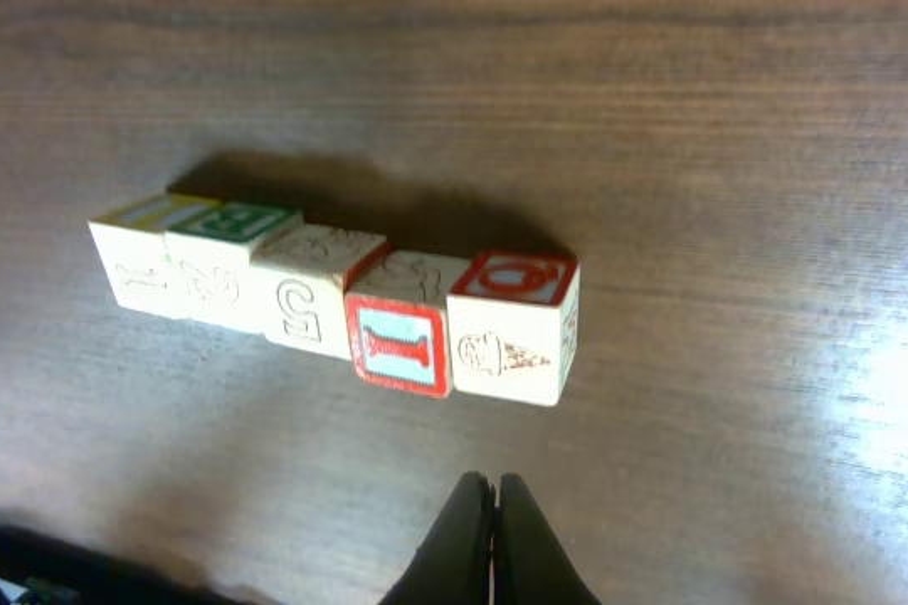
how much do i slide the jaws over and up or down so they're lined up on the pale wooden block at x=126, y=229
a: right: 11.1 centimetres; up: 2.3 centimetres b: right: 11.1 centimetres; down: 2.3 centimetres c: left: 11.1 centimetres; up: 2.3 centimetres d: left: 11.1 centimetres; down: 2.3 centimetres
c: left: 11.1 centimetres; up: 2.3 centimetres
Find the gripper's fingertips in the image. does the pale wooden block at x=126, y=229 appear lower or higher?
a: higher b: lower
a: higher
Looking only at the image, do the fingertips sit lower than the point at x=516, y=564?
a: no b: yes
a: no
